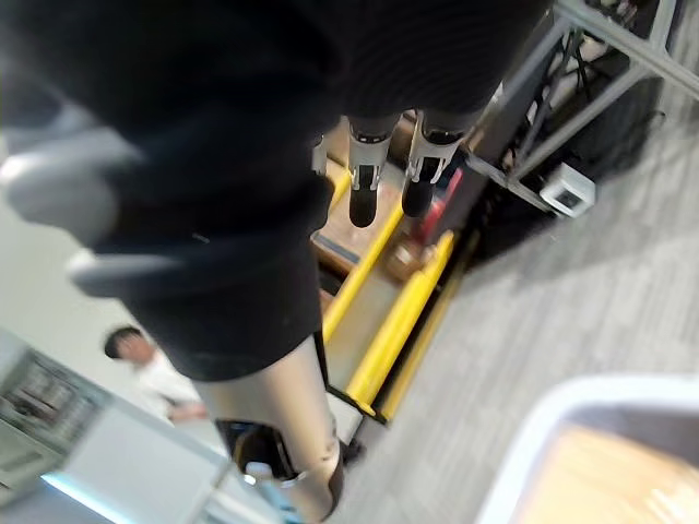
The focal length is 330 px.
* **lens-to-pixel (523,320) distance:** 118.7 centimeters.
* **lens-to-pixel (294,383) distance:** 8.6 centimeters.
* **lens-to-pixel (307,364) distance:** 8.7 centimeters.
* **lens-to-pixel (591,386) distance:** 22.7 centimeters.
* **lens-to-pixel (329,491) distance:** 11.9 centimeters.
* **lens-to-pixel (526,284) distance:** 130.2 centimeters.
* **3D dist pixel (307,364) to pixel (523,320):** 129.6 centimeters.
